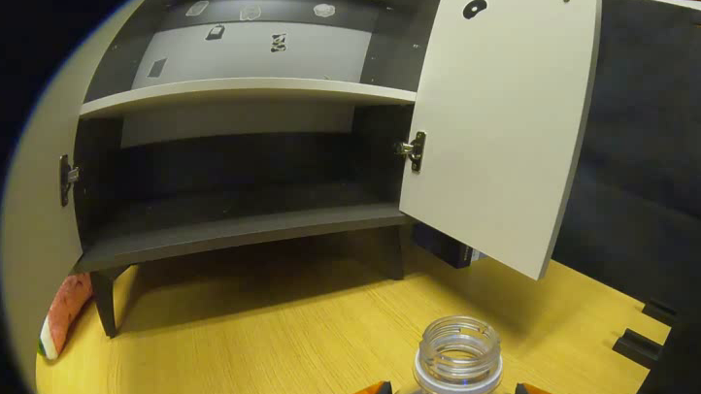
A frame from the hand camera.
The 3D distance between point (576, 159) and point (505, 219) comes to 89 mm.
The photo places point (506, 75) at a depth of 249 mm.
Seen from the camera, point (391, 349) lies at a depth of 283 mm.
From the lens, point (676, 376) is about 430 mm away.
